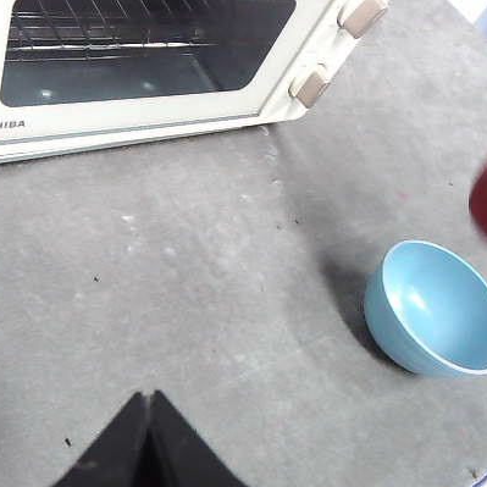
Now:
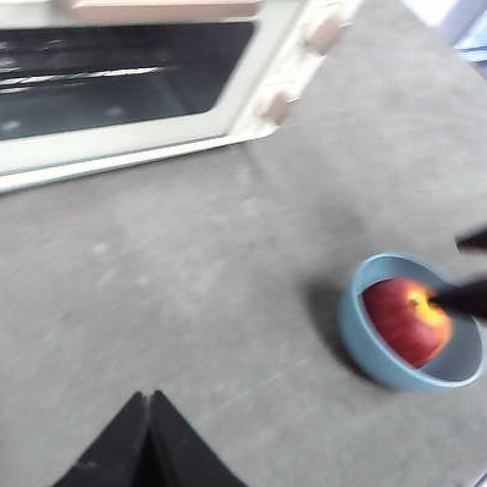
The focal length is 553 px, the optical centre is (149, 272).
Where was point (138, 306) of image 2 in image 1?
[163, 276]
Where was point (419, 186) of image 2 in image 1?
[449, 178]
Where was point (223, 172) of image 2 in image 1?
[253, 152]
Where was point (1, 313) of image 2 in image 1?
[31, 272]
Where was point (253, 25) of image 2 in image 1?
[290, 2]
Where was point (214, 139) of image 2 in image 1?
[245, 118]
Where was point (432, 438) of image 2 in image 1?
[449, 424]
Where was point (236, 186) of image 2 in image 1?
[264, 166]
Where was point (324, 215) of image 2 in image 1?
[351, 200]
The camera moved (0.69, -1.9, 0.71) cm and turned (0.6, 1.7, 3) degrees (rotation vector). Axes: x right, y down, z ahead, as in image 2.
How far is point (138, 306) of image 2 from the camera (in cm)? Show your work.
Match in image 1: (163, 276)
Lens distortion: small
With the camera's turn undone = (163, 276) rotated by (-0.6, -1.7, -3) degrees = (147, 281)
Shift in y = 281 - 306 = -25 px
Pixels from centre = 281 - 272 = 9 px
Depth = (focal length × move down - pixels from centre × move ahead) / shift = (553 × (-1.9) - 9 × 0.71) / (-25) = (-1050.7 - 6.39) / (-25) = -1057.09 / (-25) = 42.3 cm
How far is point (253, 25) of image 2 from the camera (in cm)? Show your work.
Match in image 1: (290, 2)
Lens distortion: small
With the camera's turn undone = (290, 2) rotated by (-0.6, -1.7, -3) degrees = (258, 4)
Shift in y = 4 - 25 = -21 px
Pixels from centre = 4 - 272 = -268 px
Depth = (focal length × move down - pixels from centre × move ahead) / shift = (553 × (-1.9) - (-268) × 0.71) / (-21) = (-1050.7 - (-190.28)) / (-21) = -860.42 / (-21) = 41.0 cm
